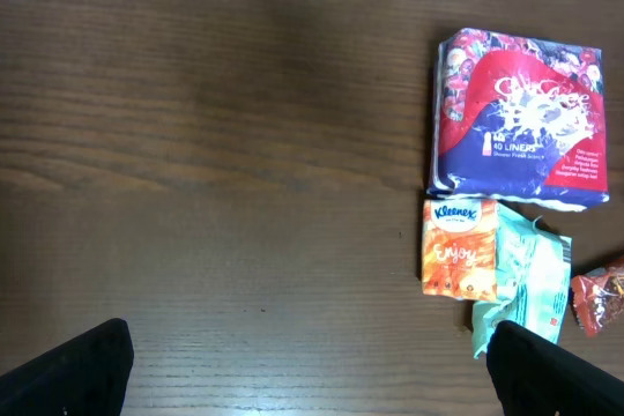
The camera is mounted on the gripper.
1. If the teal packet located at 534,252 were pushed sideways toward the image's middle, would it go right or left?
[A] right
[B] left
B
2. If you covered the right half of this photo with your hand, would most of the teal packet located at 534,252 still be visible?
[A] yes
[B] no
B
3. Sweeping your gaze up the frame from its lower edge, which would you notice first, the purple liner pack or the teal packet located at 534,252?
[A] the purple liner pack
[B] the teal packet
B
